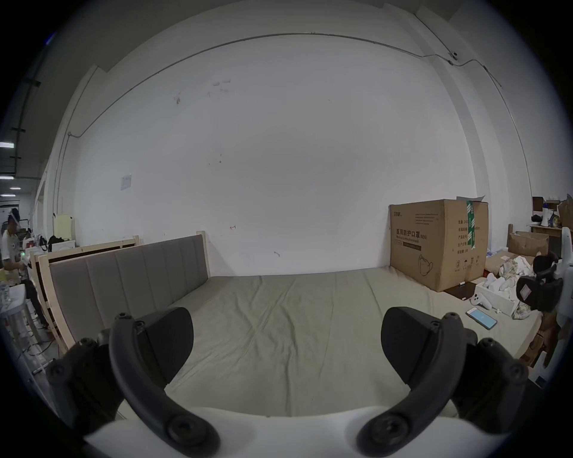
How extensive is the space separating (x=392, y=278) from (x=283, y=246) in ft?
2.724

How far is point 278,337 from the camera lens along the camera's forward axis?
21.33 inches

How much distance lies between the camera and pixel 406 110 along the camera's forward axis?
1.121m

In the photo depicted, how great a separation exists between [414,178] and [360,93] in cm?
93.5

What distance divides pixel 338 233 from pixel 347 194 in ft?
1.018

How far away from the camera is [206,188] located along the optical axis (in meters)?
1.295

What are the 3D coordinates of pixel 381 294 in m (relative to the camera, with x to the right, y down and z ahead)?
(0.510, 0.349, 0.776)

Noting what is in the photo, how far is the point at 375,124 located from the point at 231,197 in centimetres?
140.3

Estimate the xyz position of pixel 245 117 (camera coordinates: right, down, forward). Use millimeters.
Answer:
(-361, -983, 1241)

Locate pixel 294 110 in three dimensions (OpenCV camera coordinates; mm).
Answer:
(66, -1018, 1216)

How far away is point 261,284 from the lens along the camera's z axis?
43.14 inches

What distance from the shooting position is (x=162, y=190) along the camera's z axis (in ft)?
4.291

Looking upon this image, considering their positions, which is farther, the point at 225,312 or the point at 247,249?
the point at 247,249

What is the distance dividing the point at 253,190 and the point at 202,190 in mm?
458

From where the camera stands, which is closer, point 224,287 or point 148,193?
point 224,287

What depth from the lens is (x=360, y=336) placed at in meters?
0.488

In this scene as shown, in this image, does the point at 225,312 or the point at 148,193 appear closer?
the point at 225,312

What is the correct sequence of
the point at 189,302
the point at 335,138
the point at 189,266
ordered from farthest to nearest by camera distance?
the point at 335,138, the point at 189,266, the point at 189,302

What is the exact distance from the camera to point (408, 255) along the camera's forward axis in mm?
979

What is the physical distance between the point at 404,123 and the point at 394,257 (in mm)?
1248

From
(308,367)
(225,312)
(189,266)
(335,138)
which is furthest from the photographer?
(335,138)

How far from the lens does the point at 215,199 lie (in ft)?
4.262

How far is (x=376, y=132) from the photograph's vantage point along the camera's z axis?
1.182m
